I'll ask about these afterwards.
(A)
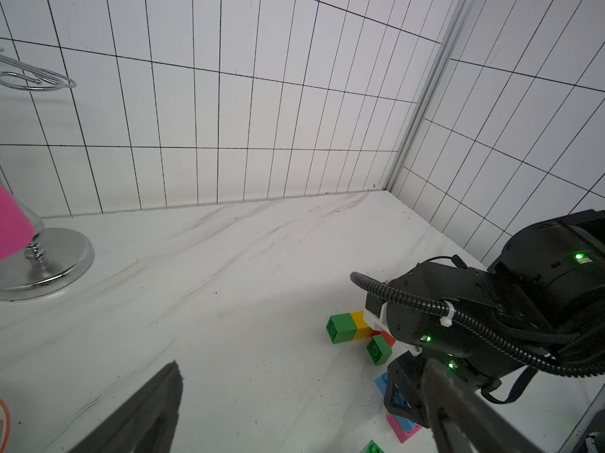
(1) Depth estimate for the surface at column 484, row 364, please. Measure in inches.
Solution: about 8.6 inches
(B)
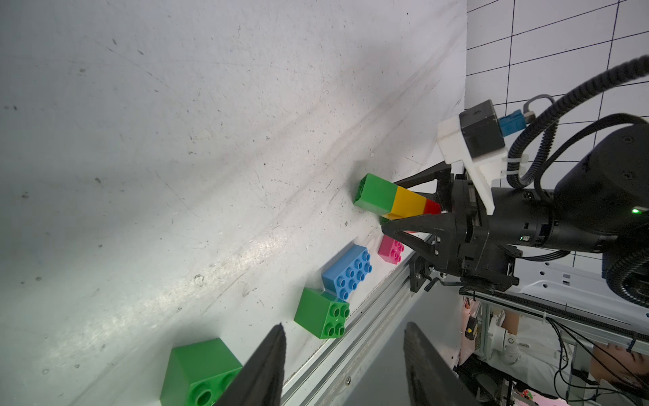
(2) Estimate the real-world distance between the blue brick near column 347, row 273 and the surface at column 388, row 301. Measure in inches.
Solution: about 6.8 inches
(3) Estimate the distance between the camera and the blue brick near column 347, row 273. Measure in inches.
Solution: about 10.0 inches
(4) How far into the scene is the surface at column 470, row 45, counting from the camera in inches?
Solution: about 23.0 inches
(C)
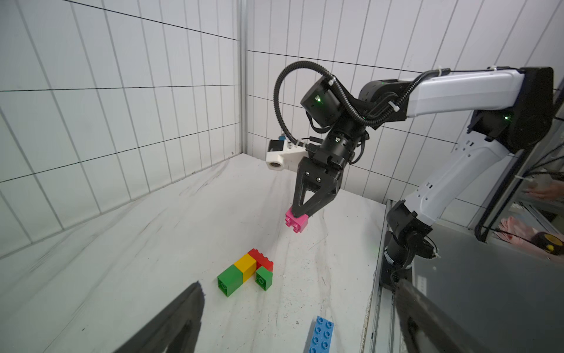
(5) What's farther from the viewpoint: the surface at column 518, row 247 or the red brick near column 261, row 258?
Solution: the surface at column 518, row 247
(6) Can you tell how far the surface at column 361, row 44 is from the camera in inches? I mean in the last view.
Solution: about 24.8 inches
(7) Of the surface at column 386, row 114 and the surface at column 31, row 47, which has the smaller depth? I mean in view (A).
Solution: the surface at column 31, row 47
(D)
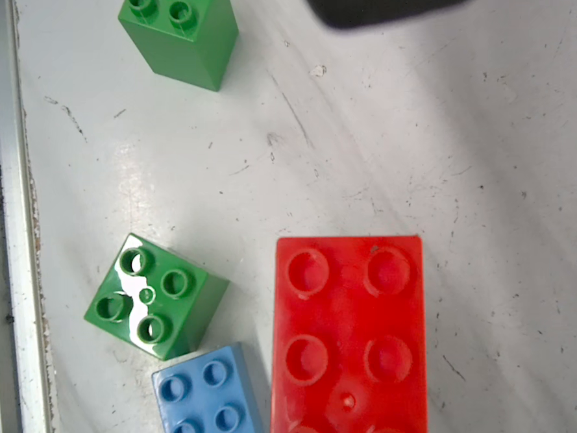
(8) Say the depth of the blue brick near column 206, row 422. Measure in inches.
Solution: about 6.5 inches
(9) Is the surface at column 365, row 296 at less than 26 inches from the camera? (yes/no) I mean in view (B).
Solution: yes
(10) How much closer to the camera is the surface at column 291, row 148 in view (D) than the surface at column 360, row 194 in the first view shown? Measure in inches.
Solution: 27.3 inches
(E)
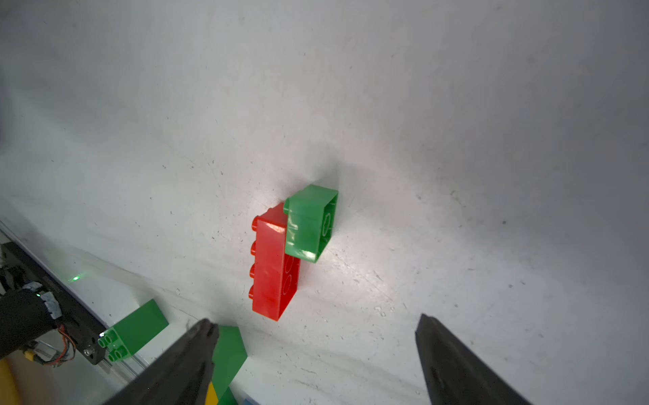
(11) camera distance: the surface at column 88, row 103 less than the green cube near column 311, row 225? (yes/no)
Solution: no
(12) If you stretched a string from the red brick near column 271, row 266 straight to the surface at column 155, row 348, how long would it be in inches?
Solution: about 9.3 inches
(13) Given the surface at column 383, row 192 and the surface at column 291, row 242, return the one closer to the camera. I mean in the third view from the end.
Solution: the surface at column 291, row 242
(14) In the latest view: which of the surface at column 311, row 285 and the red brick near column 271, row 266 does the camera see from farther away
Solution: the surface at column 311, row 285
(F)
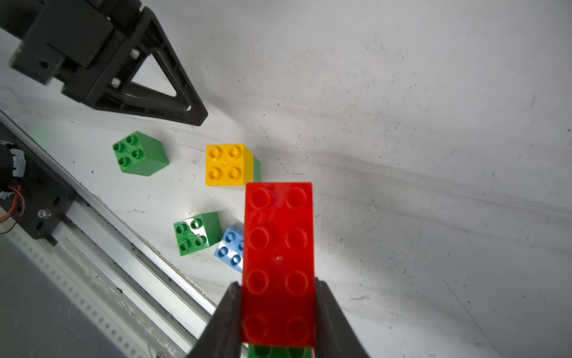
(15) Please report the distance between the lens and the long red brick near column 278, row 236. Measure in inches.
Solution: about 3.4 inches
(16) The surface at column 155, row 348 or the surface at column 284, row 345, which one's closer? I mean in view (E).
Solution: the surface at column 284, row 345
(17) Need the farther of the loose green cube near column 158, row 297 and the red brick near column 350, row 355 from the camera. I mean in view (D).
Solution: the loose green cube
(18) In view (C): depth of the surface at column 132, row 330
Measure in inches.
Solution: about 12.8 inches
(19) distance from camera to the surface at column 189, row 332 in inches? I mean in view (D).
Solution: about 6.6 inches
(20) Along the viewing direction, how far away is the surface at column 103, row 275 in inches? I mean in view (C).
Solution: about 15.4 inches
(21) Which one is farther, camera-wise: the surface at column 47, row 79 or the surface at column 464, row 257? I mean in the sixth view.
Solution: the surface at column 464, row 257
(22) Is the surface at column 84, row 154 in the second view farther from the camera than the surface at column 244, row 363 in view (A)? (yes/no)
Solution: no
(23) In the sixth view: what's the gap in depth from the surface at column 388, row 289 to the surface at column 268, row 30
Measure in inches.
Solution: about 1.7 inches
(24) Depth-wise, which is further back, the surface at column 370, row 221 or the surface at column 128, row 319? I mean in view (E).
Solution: the surface at column 128, row 319
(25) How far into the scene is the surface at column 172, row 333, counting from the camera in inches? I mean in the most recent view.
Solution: about 9.0 inches
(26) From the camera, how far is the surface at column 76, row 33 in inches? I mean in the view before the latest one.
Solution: about 7.1 inches
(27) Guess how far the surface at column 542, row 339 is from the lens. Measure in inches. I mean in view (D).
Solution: about 7.1 inches
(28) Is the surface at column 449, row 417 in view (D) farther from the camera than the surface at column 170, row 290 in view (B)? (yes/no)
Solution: yes
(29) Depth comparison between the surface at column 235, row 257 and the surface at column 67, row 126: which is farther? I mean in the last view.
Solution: the surface at column 67, row 126
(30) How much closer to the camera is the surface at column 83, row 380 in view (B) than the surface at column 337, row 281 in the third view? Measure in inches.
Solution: 13.0 inches
